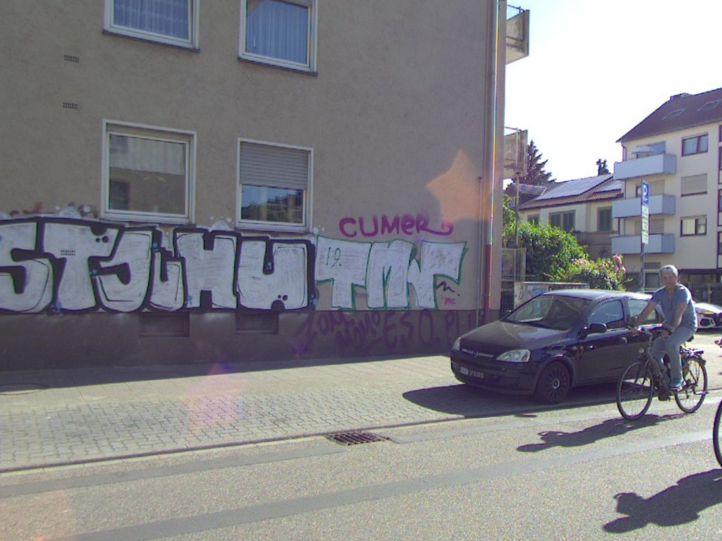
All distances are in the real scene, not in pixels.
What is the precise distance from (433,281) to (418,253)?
0.65 m

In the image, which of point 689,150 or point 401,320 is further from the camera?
point 689,150

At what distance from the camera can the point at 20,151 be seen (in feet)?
30.1

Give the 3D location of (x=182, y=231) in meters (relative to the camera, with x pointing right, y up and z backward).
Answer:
(-2.87, 0.59, -10.30)

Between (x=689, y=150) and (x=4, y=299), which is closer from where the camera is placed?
(x=4, y=299)

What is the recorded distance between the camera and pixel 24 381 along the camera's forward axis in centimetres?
834

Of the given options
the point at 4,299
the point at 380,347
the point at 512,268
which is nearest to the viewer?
the point at 4,299

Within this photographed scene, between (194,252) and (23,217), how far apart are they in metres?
2.48

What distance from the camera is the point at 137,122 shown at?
32.6 ft

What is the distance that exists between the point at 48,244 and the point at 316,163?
455 cm

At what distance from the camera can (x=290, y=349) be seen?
37.1 feet

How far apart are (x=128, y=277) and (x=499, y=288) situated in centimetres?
937

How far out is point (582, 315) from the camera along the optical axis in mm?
8657

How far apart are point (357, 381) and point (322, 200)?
3688 millimetres

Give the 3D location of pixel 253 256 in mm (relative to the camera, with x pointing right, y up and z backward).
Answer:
(-1835, 222, -10909)

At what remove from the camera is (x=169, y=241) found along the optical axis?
33.5 ft

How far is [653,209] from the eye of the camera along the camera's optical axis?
4656cm

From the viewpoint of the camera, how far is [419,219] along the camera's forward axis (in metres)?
12.6

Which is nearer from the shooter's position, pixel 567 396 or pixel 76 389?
pixel 76 389

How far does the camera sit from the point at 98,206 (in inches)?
383

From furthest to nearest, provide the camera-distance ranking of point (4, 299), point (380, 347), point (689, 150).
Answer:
point (689, 150)
point (380, 347)
point (4, 299)

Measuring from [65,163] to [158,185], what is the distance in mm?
1418

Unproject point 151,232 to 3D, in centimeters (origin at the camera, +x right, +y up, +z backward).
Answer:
(-329, 57, -1009)
